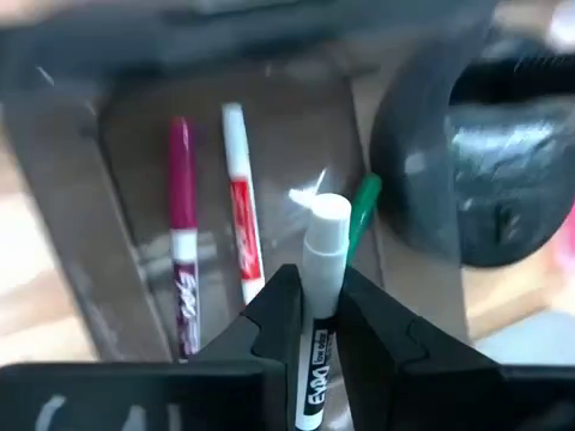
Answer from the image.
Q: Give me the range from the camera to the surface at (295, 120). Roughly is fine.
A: 0.18 metres
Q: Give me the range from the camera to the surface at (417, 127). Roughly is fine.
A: 0.17 metres
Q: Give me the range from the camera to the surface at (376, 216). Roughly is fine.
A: 0.21 metres
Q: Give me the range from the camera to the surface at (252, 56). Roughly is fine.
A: 0.17 metres
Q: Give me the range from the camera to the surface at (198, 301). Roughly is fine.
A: 0.17 metres
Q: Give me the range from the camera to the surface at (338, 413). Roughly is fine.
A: 0.23 metres
